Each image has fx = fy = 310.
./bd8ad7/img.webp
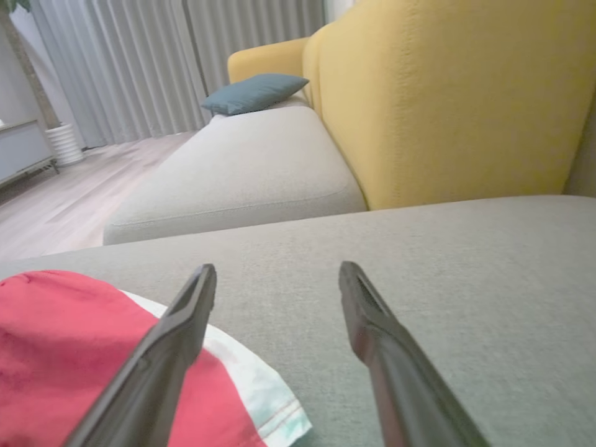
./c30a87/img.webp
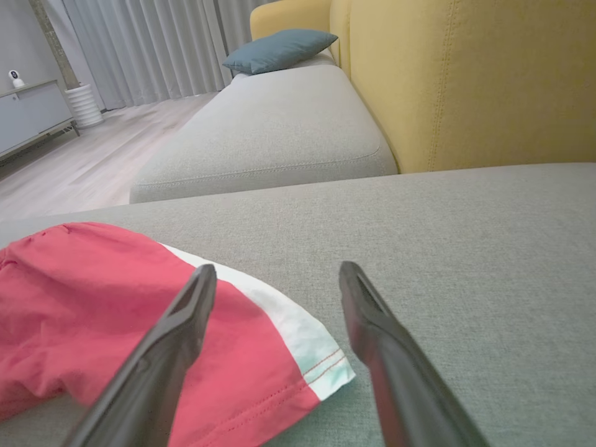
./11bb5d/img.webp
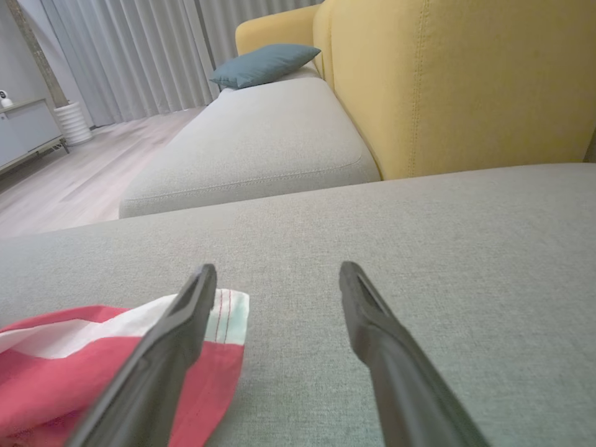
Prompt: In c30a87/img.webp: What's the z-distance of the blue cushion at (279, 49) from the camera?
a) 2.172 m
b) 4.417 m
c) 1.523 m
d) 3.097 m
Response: c

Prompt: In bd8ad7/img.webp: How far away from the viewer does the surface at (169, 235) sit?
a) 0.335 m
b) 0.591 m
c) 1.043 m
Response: b

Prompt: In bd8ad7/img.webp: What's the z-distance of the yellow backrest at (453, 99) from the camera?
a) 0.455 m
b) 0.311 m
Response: a

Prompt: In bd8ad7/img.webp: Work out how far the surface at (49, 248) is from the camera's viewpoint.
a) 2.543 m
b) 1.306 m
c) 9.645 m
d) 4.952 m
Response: b

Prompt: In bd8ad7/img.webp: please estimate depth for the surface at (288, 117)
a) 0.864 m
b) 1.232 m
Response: b

